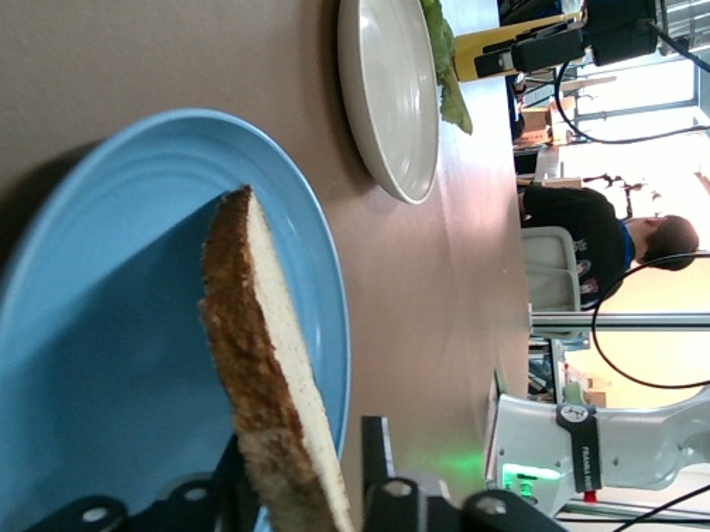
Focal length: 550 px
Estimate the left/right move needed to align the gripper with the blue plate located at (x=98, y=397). 7.0 centimeters to the left.
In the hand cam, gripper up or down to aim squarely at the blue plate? Up.
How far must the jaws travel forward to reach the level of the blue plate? 1.1 centimeters.
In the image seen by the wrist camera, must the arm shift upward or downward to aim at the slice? Up.
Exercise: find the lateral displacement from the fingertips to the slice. 1.2 centimeters to the left.
